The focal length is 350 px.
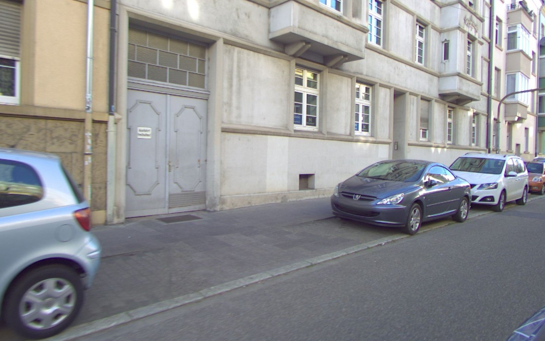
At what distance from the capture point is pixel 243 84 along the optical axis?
8.92 m

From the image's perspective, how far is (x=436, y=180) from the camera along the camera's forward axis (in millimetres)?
7827

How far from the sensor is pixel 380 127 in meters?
13.9

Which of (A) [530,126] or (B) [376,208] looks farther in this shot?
(A) [530,126]

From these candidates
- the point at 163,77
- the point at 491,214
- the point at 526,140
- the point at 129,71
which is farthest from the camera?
the point at 526,140

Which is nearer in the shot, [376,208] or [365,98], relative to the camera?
[376,208]

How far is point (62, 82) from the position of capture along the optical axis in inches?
233

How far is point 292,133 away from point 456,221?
4545 millimetres

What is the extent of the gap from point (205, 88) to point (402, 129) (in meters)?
10.1

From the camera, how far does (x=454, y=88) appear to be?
17.5 m

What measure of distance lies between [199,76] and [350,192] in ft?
15.3

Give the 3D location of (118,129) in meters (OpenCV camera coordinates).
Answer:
(-3.01, -0.76, 6.64)

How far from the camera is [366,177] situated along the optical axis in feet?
25.8

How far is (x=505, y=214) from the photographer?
10327 millimetres

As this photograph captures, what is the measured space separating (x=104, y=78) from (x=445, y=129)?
16.8m

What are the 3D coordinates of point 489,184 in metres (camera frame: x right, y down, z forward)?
(6.39, 0.37, 11.19)

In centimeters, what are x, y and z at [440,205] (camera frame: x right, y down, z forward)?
(362, 72, 811)

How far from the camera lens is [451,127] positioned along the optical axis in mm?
19993

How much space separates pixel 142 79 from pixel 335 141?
22.1 ft

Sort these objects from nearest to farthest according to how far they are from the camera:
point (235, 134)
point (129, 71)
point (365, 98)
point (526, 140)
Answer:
1. point (129, 71)
2. point (235, 134)
3. point (365, 98)
4. point (526, 140)

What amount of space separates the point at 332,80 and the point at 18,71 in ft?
28.7

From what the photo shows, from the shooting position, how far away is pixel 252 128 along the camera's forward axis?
29.9 feet
